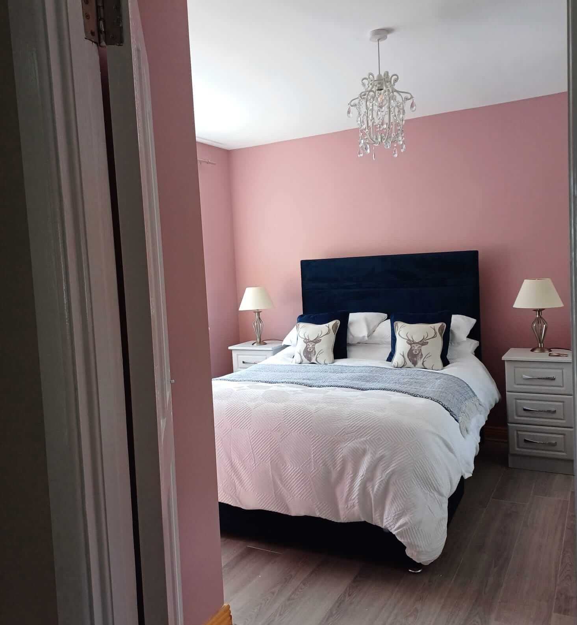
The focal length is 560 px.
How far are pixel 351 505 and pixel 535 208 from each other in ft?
8.92

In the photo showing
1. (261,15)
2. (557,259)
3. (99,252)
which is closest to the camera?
(99,252)

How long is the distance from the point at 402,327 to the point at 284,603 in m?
2.07

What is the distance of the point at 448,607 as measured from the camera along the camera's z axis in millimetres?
2215

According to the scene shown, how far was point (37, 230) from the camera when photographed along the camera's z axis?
0.92 meters

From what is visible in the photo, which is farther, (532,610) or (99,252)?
(532,610)

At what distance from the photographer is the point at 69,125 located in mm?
926

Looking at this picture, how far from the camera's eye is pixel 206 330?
81.1 inches

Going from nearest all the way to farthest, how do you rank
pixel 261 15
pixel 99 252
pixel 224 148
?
pixel 99 252
pixel 261 15
pixel 224 148

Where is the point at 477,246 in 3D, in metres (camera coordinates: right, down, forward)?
(1.45, -0.50, 4.29)

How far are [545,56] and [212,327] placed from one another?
3290mm

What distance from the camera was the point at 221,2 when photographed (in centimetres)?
245

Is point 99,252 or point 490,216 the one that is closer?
point 99,252

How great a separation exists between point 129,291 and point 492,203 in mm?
3751

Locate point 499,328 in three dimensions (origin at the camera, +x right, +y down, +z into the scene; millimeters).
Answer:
(1611, 122, 4277)

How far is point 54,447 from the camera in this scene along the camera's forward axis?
0.95m

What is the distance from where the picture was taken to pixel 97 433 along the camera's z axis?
96cm

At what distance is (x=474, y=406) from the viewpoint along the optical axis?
10.6 feet

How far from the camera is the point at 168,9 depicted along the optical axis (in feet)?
6.08

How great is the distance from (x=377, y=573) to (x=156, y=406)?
1.86 m

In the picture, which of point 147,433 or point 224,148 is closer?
point 147,433

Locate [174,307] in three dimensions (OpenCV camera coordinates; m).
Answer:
(-0.38, -0.02, 1.89)

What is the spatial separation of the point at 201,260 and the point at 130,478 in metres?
1.09
